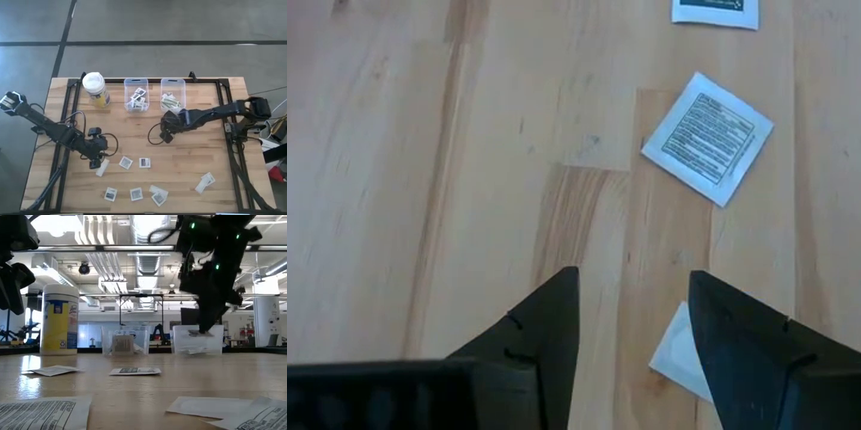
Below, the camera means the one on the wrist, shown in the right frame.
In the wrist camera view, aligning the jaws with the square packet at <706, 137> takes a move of 44 millimetres to the right and 26 millimetres up.
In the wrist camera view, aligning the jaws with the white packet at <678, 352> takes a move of 25 millimetres to the right and 67 millimetres down.
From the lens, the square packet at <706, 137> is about 205 millimetres away.
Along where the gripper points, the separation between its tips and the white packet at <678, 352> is 54 millimetres.
